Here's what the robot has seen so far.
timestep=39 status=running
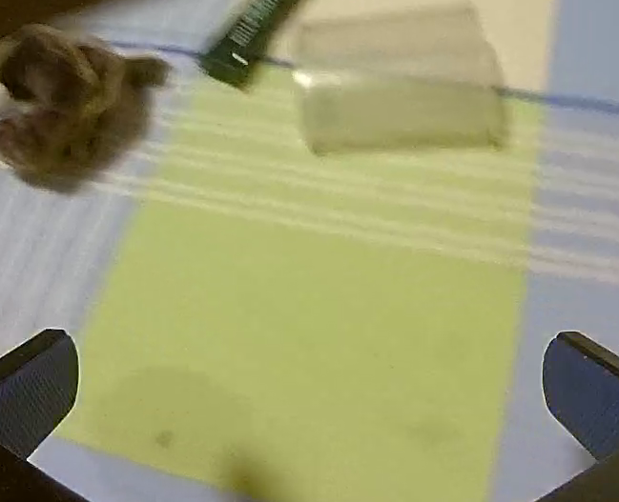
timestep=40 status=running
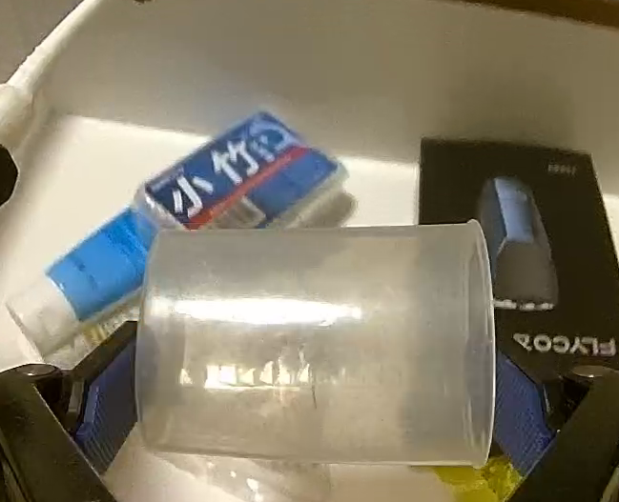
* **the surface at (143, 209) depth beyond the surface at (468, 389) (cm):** 17
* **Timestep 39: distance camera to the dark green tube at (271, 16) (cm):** 30
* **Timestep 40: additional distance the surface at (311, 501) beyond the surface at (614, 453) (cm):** 19
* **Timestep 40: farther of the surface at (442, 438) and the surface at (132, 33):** surface at (132, 33)
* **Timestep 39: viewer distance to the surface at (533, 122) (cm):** 27
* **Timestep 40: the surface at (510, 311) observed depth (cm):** 24
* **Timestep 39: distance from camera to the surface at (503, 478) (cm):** 21
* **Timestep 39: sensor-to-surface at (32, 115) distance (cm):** 26
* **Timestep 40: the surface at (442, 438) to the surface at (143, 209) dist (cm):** 20
